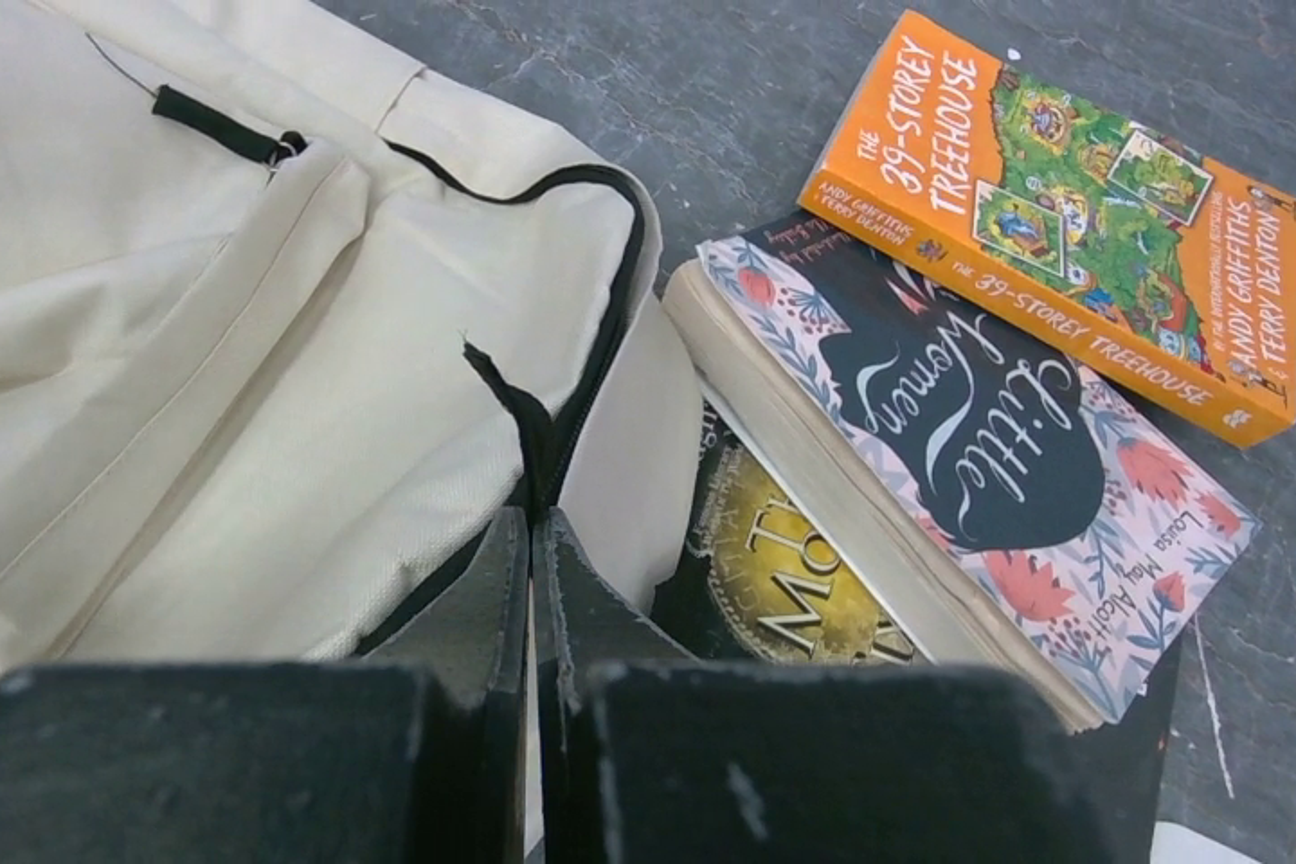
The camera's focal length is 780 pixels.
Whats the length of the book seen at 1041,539 approximately 19.7 centimeters
